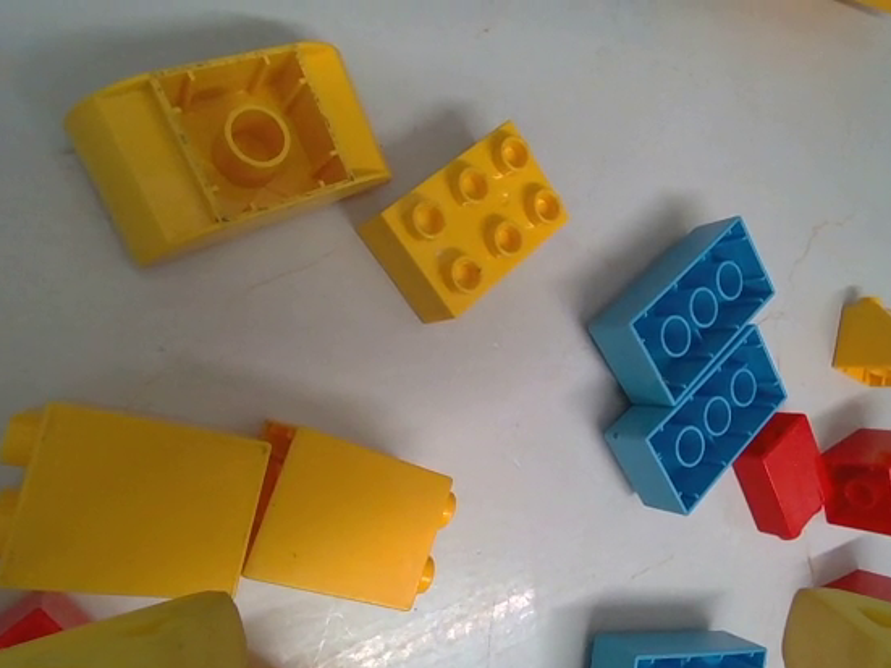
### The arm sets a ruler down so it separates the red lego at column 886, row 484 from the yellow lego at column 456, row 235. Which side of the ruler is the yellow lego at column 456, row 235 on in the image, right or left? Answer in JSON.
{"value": "left"}

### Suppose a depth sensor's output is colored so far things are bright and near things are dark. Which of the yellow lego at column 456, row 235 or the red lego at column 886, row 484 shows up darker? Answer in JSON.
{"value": "the yellow lego"}

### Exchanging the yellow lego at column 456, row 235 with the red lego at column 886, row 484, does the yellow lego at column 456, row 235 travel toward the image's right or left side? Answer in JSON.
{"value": "right"}

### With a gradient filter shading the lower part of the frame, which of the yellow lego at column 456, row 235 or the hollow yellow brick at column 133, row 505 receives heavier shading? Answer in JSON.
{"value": "the hollow yellow brick"}

